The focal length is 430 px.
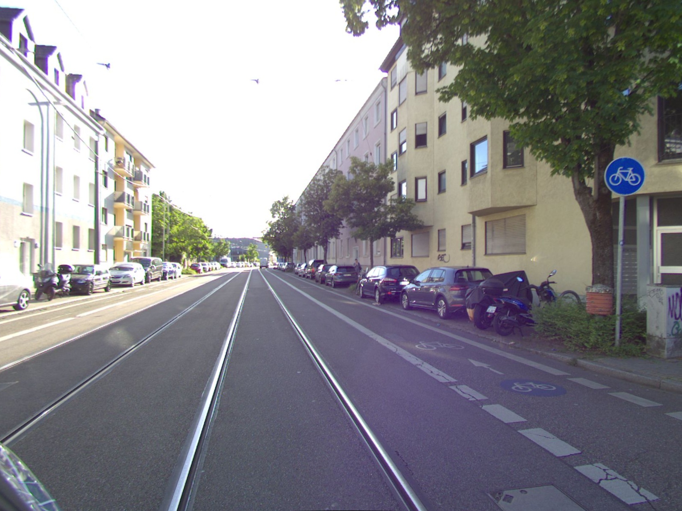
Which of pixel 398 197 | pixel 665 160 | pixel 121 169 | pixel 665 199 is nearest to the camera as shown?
pixel 665 160

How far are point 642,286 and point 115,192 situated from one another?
39.1m

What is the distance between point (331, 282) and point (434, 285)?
15.7m

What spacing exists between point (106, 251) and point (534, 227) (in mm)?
32013

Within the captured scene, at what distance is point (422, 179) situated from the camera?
21.5m

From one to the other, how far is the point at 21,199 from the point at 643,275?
25751 millimetres

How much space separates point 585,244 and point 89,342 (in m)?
12.0

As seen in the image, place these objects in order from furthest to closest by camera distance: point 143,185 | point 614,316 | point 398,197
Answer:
1. point 143,185
2. point 398,197
3. point 614,316

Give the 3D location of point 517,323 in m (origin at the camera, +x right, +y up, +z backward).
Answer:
(3.61, -1.35, -8.60)

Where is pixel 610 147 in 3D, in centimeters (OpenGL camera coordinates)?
(458, 178, -712)

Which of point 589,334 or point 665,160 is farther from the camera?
point 665,160

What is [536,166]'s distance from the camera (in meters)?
13.3

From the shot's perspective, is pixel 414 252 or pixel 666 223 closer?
pixel 666 223

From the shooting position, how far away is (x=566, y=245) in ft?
39.4

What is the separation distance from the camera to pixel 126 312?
1376cm

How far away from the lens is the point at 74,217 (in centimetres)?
2735

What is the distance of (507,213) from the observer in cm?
1489

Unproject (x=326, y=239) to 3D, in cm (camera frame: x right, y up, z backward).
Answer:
(-113, 132, -3509)

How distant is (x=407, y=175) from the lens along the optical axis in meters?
21.8

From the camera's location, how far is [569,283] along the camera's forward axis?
11.9m

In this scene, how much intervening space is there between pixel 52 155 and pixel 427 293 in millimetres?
22753

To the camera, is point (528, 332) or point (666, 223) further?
point (666, 223)

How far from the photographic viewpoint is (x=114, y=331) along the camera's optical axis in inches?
381
